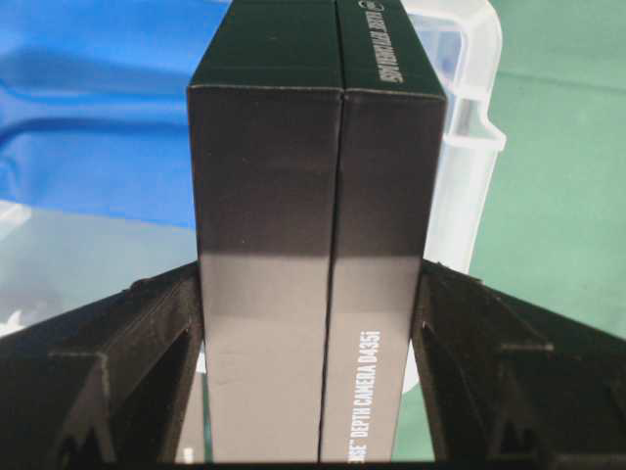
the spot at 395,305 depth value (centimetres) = 14.1
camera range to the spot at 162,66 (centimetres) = 38.5
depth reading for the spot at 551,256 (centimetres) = 46.6
